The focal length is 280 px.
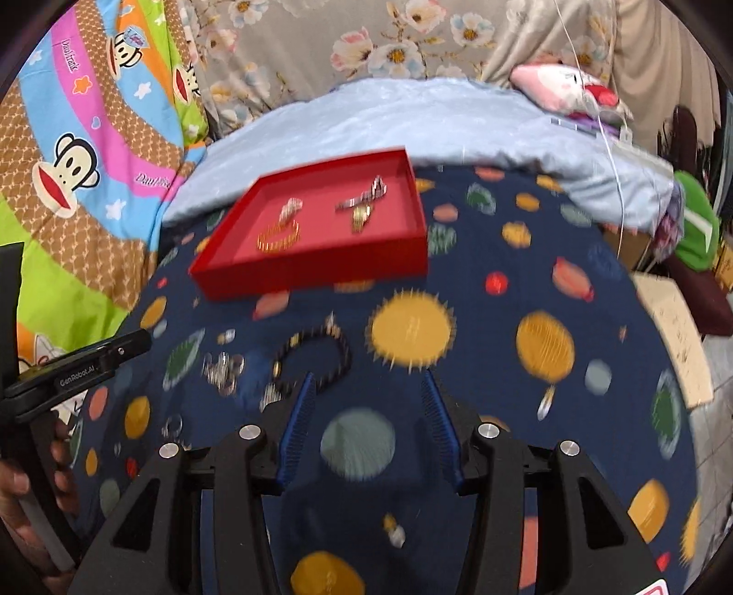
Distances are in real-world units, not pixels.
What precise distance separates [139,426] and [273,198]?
1.268 ft

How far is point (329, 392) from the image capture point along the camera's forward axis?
0.647 feet

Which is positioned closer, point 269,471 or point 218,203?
point 269,471

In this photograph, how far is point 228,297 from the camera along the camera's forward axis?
0.280 meters

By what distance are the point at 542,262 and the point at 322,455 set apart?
25.8 centimetres

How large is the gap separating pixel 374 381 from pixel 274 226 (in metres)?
0.263

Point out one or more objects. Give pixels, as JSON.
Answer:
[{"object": "black beaded bracelet", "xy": [316, 362]}]

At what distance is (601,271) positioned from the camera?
21.8 cm

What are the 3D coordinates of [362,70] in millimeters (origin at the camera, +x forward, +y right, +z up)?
(828, -23, 937)

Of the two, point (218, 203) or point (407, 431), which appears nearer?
point (407, 431)

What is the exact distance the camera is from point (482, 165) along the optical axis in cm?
37.9

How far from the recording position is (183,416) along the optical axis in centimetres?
19.9

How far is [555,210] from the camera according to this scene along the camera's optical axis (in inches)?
11.64

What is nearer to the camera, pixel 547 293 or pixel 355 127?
pixel 547 293

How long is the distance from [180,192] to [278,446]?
2.241 feet

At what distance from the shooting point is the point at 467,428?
8.0 cm

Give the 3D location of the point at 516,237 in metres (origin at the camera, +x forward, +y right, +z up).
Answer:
(0.270, 0.160, 0.077)

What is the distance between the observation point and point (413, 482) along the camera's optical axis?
14.6cm
